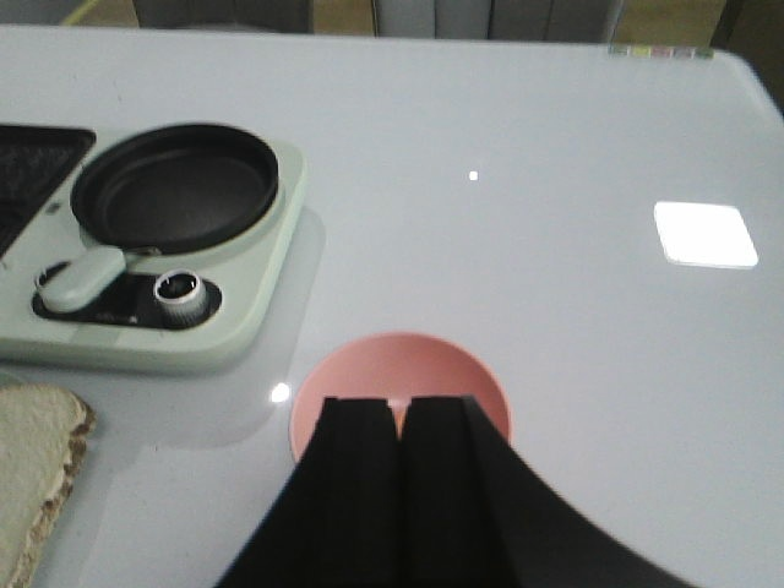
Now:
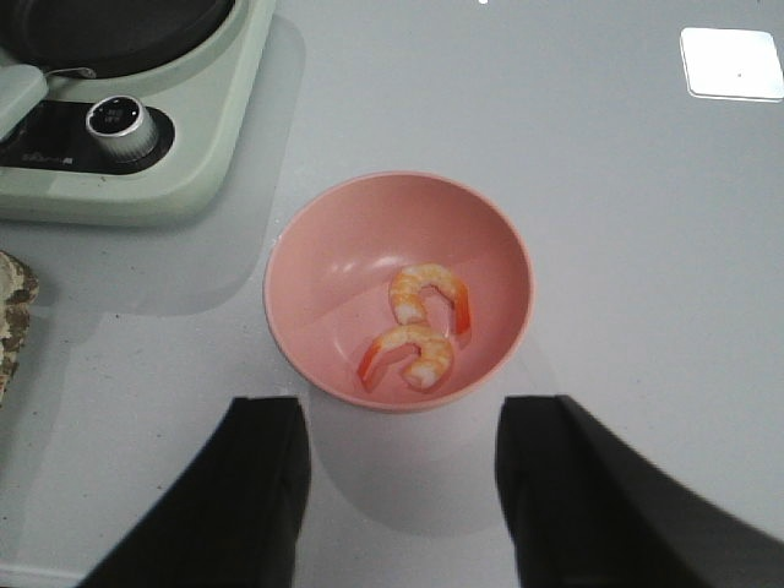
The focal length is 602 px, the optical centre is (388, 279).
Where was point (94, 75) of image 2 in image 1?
[160, 252]
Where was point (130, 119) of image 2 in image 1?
[189, 289]
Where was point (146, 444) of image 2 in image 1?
[172, 564]
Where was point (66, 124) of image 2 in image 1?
[134, 291]
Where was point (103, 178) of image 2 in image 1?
[161, 333]
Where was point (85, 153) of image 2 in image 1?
[148, 314]
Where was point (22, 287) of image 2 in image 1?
[84, 421]
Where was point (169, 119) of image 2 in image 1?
[218, 288]
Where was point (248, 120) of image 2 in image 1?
[276, 288]
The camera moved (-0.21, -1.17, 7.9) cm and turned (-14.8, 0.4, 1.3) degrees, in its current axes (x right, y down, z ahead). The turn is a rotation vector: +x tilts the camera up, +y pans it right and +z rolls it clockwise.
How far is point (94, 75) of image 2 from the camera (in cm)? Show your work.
In image 1: (160, 252)
Lens distortion: small
Without the rotation = (160, 252) rotated by (14.8, -0.4, -1.3) degrees = (142, 96)
Parallax in x = 142 - 94 = 48 px
Pixels from centre = 142 - 388 = -246 px
Depth = (focal length · move right - pixels from centre · move ahead) / parallax = (602 · (-0.21) - (-246) · 7.9) / 48 = (-126.42 - (-1943.4)) / 48 = 1816.98 / 48 = 37.9 cm
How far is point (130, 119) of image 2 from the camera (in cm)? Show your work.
In image 1: (189, 289)
Lens distortion: small
Without the rotation = (189, 289) rotated by (14.8, -0.4, -1.3) degrees = (177, 135)
Parallax in x = 177 - 130 = 47 px
Pixels from centre = 177 - 388 = -211 px
Depth = (focal length · move right - pixels from centre · move ahead) / parallax = (602 · (-0.21) - (-211) · 7.9) / 47 = (-126.42 - (-1666.9)) / 47 = 1540.48 / 47 = 32.8 cm
